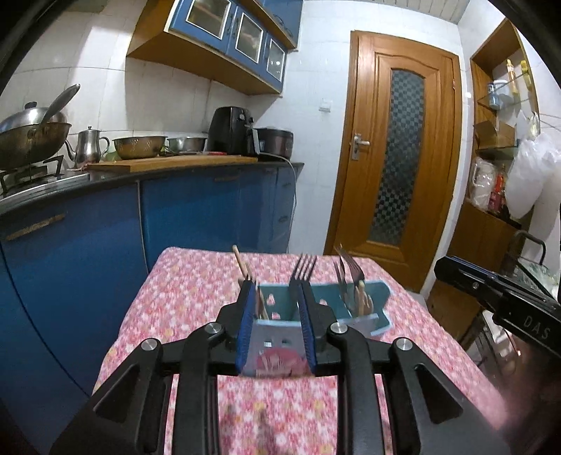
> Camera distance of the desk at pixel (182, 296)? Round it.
about 34 centimetres
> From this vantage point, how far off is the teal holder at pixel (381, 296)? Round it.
about 27 centimetres
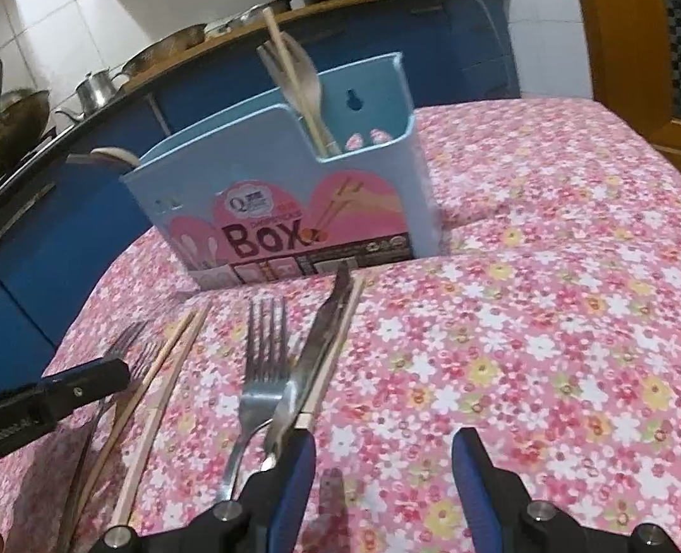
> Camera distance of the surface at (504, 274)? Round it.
about 18 centimetres
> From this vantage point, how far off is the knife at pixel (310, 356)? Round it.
about 18 centimetres
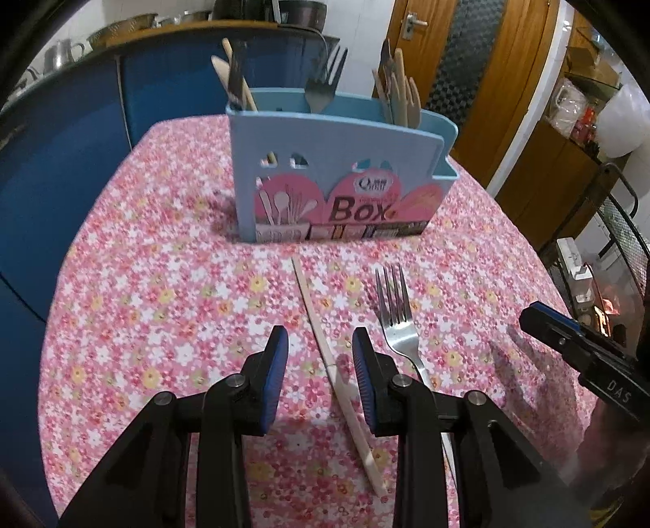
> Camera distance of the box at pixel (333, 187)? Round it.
about 17 centimetres
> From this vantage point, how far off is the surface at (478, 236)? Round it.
about 26 centimetres
